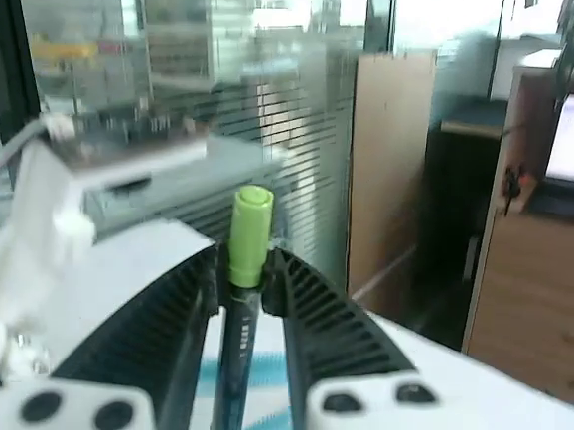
### What is the longest measurement of the green cap, in cm? Number only.
3.1

### Measure the width of the green cap from the image. I need it in cm. Number only.
1.1

